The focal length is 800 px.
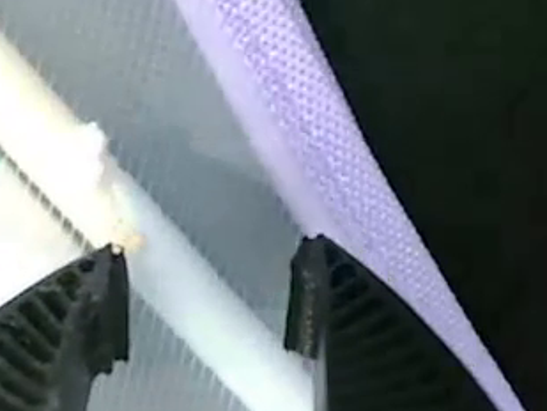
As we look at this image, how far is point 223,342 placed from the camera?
0.155 meters

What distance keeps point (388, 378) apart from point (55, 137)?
0.250ft

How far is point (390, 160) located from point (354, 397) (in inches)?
2.38

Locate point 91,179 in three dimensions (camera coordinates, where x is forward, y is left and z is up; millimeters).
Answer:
(145, 34, 5)

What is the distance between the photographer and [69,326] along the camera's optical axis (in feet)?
0.376

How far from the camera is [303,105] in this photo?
14.2 centimetres

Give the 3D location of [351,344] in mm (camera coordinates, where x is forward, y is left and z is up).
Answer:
(112, -10, -19)

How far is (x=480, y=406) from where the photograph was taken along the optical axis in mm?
101

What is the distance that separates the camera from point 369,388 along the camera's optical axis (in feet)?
0.337

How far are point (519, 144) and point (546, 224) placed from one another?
0.054ft

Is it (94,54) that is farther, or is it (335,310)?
(94,54)

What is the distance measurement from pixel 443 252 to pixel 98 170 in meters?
0.067

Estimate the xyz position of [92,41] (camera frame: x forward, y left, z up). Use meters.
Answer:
(0.145, 0.034, 0.031)

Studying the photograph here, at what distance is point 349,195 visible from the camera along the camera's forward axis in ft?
0.481

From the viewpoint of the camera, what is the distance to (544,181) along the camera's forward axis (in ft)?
0.505

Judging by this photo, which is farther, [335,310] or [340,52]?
[340,52]

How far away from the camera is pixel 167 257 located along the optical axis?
5.88 inches

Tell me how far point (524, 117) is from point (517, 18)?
1.8cm

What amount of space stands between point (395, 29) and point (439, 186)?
31 millimetres

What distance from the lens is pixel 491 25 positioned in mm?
145
